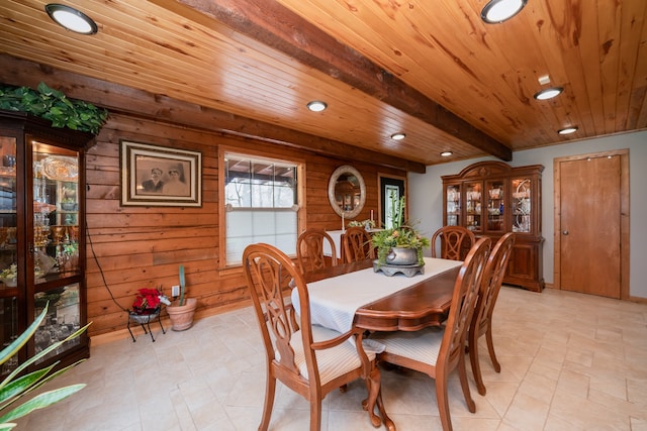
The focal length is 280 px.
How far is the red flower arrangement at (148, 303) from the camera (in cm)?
267.6
